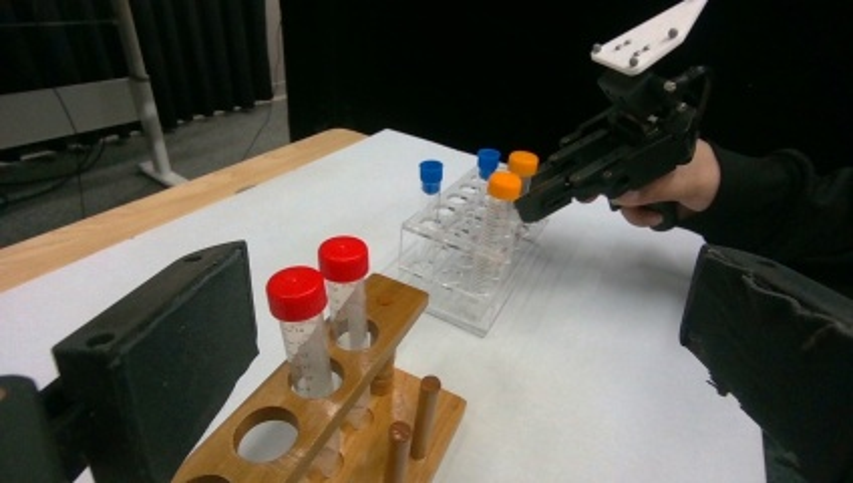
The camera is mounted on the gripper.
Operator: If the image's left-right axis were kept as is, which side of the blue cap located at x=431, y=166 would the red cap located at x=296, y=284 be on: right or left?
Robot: Left
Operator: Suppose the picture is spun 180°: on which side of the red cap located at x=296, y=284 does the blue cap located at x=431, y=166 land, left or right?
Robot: Left
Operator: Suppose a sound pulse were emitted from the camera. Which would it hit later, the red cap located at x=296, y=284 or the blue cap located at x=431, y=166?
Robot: The blue cap
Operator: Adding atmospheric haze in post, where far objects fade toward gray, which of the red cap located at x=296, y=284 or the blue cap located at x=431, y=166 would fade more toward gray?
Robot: The blue cap
